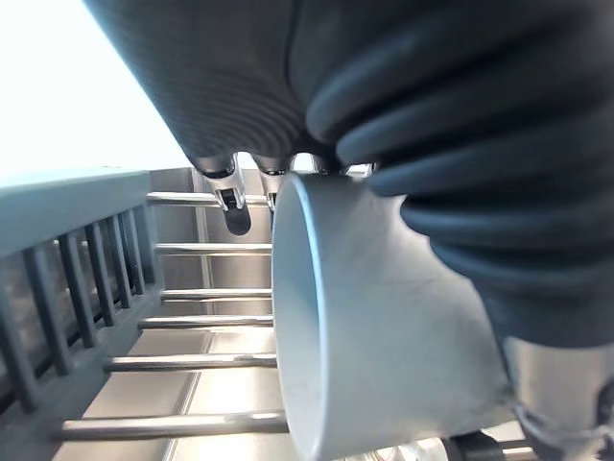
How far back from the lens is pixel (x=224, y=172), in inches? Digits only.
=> 4.7
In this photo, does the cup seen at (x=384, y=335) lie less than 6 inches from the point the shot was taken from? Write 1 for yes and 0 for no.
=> 1
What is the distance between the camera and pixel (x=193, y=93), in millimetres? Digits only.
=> 69
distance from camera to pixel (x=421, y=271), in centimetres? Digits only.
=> 8.0
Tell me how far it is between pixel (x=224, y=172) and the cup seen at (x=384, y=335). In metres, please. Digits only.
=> 0.088
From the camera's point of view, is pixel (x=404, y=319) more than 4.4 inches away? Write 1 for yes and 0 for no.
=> 0
